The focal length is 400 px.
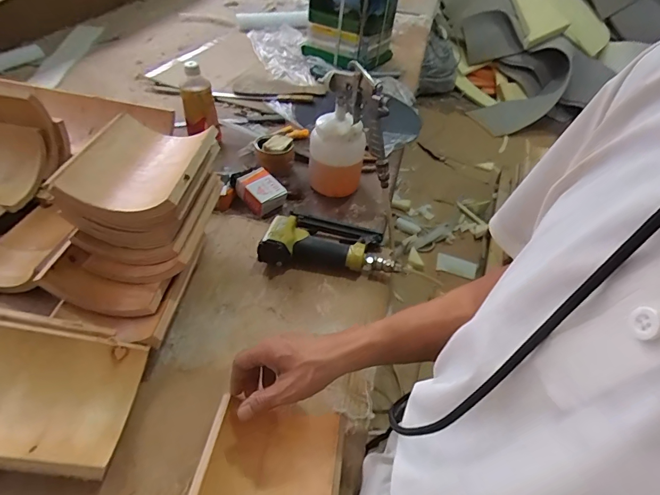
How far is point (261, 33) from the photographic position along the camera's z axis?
1387 mm

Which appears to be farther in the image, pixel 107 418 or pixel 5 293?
pixel 5 293

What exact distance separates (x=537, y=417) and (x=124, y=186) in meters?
0.50

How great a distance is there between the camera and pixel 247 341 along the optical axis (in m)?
0.55

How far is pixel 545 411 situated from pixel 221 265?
0.54 m

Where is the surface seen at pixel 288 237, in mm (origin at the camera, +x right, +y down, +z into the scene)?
(-68, -16, 646)

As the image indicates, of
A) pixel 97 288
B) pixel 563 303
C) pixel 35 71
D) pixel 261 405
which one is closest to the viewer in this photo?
pixel 563 303

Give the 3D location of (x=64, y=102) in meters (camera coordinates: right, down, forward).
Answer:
(-0.481, -0.263, 0.724)

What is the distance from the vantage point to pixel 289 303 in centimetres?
60.5

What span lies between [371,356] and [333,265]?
25.9 cm

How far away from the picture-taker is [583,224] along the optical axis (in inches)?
8.16

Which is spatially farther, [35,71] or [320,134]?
[35,71]

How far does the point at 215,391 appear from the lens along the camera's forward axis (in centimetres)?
50.1

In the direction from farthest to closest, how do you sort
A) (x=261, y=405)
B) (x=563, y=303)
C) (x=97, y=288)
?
1. (x=97, y=288)
2. (x=261, y=405)
3. (x=563, y=303)

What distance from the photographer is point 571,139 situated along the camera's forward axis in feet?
1.02

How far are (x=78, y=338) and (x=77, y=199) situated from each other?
16.2cm

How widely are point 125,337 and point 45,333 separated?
8.3 cm

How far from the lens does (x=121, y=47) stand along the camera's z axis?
1.23 metres

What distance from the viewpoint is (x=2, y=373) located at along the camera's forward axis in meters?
0.43

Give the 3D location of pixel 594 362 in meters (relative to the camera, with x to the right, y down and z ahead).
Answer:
(0.113, 0.049, 0.171)

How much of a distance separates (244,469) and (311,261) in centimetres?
31.8

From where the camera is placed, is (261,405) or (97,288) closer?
(261,405)

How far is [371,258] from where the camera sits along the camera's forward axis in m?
0.66
